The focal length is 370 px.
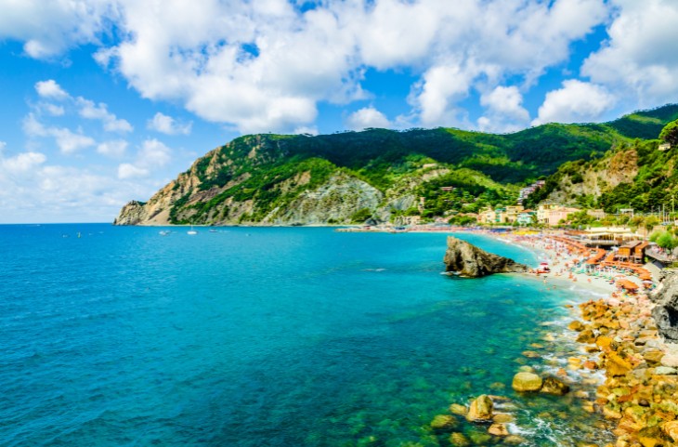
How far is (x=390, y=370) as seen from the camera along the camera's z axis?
20938mm

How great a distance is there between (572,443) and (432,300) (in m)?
24.2

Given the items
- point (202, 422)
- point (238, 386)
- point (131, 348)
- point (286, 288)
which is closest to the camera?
point (202, 422)

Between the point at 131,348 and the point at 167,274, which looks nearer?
the point at 131,348

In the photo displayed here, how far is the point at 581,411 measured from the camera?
16156 millimetres

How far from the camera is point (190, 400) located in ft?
59.0

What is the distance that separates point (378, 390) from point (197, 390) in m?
9.16

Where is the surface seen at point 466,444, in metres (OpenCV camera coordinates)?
(4.77, 8.26, 13.91)

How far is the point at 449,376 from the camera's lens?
19.9 metres

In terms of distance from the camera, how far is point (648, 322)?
26.2 m

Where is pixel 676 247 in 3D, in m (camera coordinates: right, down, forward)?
(41.15, 2.94, 45.38)

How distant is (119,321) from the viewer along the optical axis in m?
31.8

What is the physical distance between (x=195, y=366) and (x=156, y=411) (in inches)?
194

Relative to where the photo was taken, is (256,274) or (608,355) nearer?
(608,355)

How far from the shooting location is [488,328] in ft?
92.5

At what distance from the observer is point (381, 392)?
1838cm

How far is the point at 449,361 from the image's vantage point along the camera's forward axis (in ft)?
71.9

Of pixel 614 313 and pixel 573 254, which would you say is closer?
pixel 614 313

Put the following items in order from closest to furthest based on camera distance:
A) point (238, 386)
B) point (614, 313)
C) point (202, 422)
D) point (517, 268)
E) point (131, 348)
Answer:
1. point (202, 422)
2. point (238, 386)
3. point (131, 348)
4. point (614, 313)
5. point (517, 268)

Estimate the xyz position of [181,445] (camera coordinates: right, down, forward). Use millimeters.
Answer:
(-6099, 8600, 14422)

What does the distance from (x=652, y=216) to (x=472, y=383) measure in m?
77.4

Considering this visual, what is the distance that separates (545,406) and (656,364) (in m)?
8.35

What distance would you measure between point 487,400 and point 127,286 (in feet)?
150
